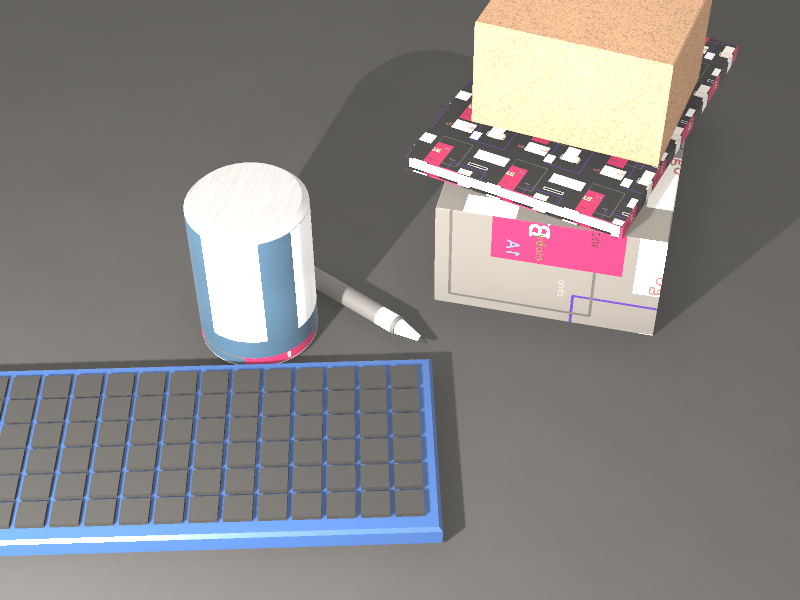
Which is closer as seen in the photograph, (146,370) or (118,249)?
(146,370)

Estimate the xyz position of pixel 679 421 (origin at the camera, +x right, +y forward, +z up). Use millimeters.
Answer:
(168, 824, -73)

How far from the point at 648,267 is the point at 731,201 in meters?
0.16

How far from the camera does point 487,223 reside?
2.767 feet

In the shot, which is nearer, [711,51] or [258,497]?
[258,497]

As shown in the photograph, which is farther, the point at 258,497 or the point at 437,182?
the point at 437,182

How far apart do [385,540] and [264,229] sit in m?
0.19

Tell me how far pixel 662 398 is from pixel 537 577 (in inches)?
6.09

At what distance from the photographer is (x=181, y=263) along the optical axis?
92.8 centimetres

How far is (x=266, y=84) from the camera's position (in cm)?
107.6

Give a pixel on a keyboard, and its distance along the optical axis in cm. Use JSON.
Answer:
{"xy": [218, 457], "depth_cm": 78.6}

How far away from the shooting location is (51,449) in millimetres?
791

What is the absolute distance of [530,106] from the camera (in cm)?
86.2

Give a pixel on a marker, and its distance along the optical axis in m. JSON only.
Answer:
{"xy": [364, 306], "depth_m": 0.881}

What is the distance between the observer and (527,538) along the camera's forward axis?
76.4 cm

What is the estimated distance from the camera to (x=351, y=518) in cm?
75.8

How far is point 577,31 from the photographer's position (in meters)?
0.83

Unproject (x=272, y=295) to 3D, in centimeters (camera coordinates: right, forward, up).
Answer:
(-7.6, 81.4, 0.3)

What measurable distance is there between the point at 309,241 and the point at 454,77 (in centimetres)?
31.1
